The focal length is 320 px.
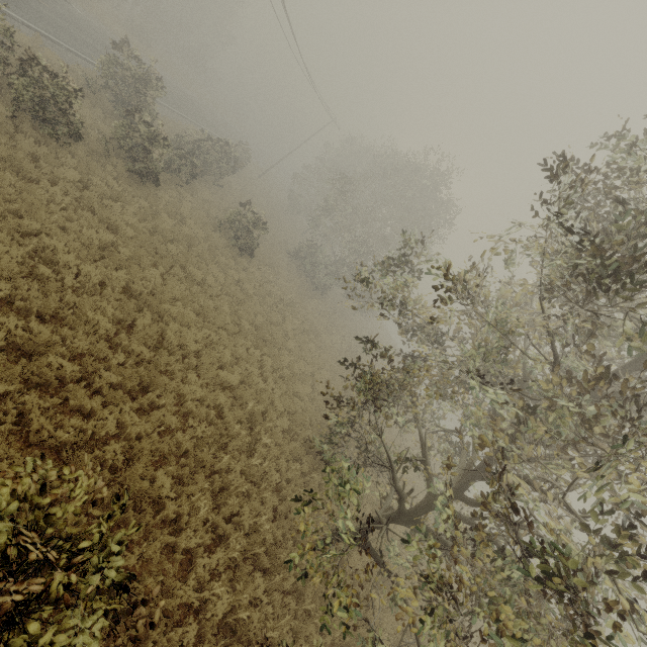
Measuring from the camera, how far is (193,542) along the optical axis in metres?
6.79

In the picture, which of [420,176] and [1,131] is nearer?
[1,131]

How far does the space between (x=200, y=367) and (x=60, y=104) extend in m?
10.2

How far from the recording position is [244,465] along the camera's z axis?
9.38 m

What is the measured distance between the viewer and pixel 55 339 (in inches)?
281

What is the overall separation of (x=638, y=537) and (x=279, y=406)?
10257 millimetres

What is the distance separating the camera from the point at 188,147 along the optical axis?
21500 mm

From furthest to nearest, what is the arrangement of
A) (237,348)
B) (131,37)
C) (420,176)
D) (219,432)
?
(131,37)
(420,176)
(237,348)
(219,432)

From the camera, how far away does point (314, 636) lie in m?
7.66

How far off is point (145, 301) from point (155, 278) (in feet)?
5.95

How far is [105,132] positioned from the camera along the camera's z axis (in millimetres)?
15789

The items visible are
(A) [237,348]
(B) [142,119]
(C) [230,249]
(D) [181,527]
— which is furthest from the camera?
(C) [230,249]

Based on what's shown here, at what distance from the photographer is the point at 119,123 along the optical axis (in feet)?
44.8

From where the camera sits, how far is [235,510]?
25.9ft

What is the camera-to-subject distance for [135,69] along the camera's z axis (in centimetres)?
1652

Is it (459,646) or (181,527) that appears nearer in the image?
(459,646)

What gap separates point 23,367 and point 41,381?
423 mm

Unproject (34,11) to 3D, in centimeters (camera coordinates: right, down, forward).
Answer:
(-1560, -1686, 1748)

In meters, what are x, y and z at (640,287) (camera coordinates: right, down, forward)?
(3.71, -0.42, 3.78)

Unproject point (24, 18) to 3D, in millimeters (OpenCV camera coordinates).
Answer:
(-14890, -15193, 16125)

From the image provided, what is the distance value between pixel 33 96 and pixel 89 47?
16.0 metres

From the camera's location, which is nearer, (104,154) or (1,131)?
(1,131)
